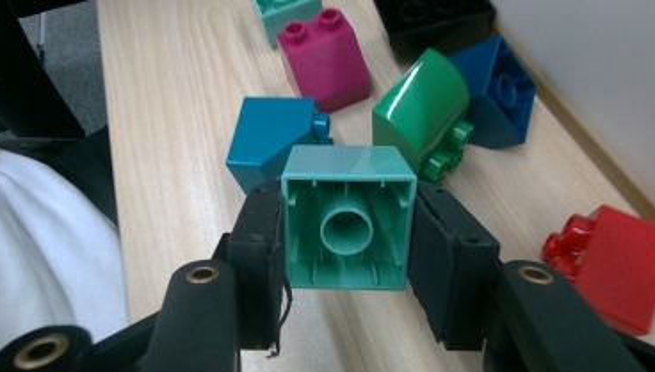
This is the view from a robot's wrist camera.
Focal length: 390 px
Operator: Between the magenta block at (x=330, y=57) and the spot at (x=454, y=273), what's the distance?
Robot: About 121 mm.
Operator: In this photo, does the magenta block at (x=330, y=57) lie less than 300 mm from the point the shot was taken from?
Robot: Yes.
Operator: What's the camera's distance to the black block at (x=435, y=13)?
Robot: About 179 mm.
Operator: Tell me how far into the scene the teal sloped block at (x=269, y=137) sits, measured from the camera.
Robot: It's about 142 mm away.
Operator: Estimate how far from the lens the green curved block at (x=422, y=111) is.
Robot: 125 mm from the camera.
